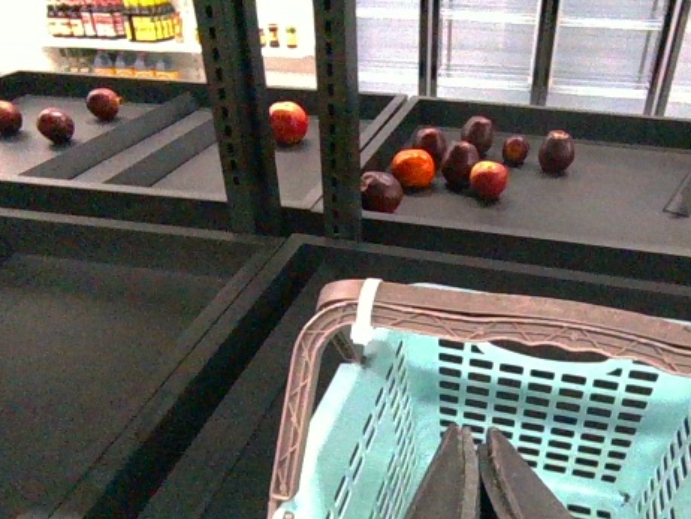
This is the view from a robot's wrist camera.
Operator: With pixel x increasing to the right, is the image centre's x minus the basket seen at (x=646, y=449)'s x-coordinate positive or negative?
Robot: Negative.
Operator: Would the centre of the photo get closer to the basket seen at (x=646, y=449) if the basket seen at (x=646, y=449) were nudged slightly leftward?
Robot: Yes.
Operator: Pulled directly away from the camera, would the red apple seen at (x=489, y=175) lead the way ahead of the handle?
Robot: Yes.
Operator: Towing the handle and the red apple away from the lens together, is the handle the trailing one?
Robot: Yes.
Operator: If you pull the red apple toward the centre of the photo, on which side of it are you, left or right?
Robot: Left.
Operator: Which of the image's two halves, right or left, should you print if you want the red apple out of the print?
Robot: Left.
